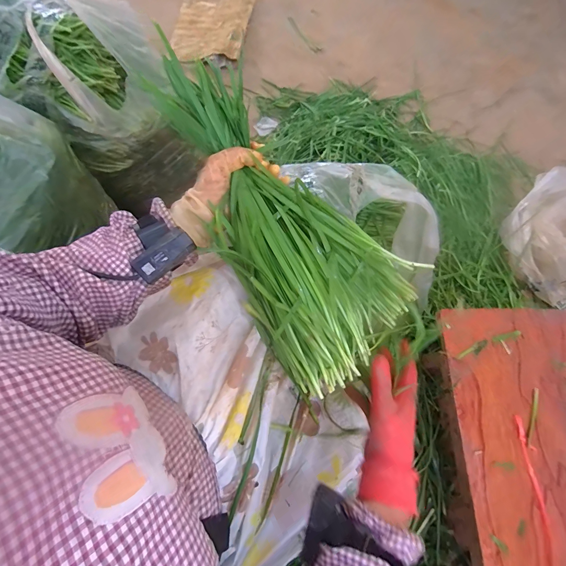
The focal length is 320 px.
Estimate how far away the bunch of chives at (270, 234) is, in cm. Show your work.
Endpoints: (143, 78), (400, 336)
Real span ≈ 46.8 cm
Span in pixels = √((400 − 143)² + (336 − 78)²) = 364 px
Depth = focal length × real span / span in pixels = 320 × 46.8 / 364 = 41.1 cm
